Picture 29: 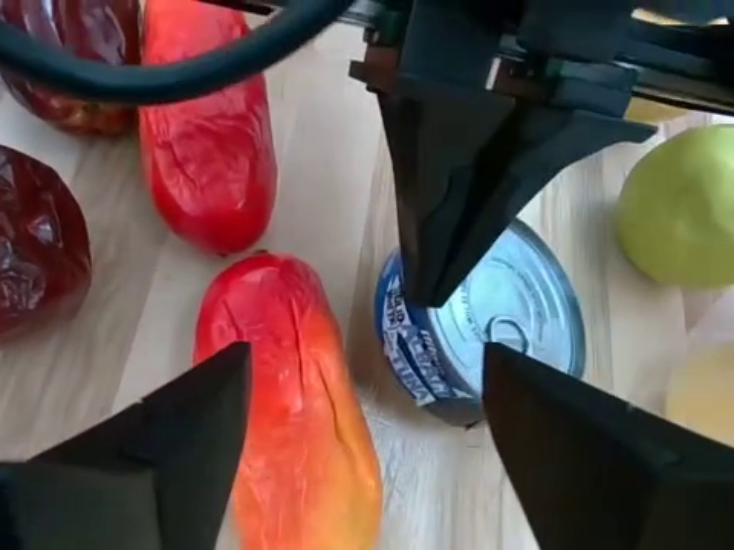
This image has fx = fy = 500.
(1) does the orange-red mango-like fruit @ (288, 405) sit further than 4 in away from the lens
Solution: Yep.
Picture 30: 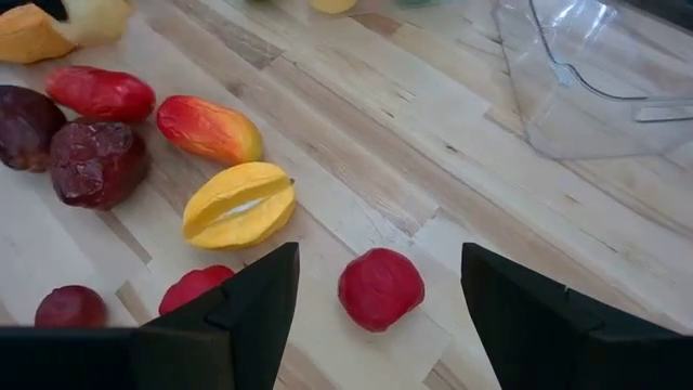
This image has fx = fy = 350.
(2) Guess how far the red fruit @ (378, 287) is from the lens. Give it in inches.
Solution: 10.0
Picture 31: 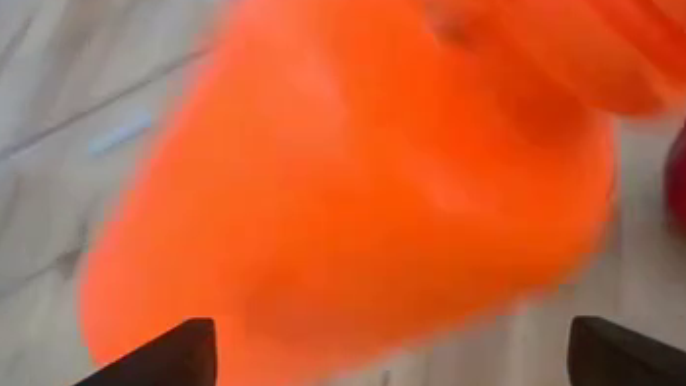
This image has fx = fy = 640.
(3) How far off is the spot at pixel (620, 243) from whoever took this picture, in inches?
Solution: 11.2
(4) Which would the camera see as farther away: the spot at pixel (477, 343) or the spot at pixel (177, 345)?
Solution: spot at pixel (477, 343)
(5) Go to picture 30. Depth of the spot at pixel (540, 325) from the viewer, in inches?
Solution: 2.7
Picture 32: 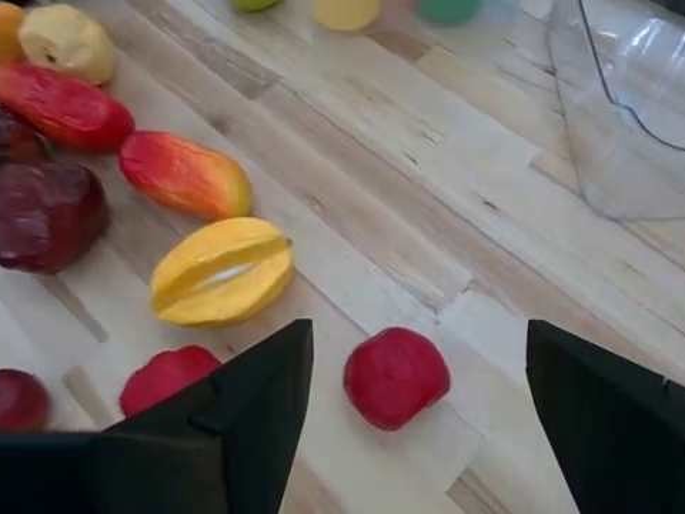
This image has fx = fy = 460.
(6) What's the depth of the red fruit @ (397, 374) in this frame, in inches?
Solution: 10.7
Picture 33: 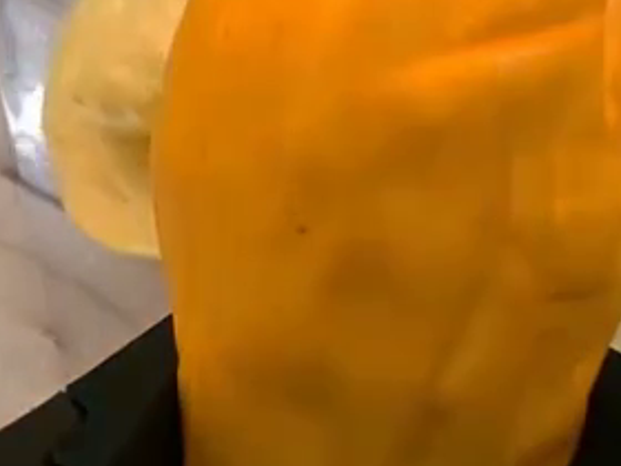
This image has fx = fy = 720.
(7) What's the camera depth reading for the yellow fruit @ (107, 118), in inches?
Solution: 6.4
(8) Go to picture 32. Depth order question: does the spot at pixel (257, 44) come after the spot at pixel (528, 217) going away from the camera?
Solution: Yep.
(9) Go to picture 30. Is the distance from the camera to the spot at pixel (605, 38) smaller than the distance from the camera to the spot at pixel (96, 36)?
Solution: Nope.
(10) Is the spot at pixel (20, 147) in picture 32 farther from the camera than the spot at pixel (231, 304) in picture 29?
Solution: Yep.
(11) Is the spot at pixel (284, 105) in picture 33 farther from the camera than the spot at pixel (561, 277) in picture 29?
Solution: Nope.
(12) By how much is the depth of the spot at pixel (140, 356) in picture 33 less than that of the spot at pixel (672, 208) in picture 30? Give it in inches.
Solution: 9.3
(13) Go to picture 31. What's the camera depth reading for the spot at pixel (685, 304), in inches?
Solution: 10.5
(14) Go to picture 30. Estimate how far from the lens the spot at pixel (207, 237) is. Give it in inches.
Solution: 11.5
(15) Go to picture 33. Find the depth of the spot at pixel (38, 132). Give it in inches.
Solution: 8.3
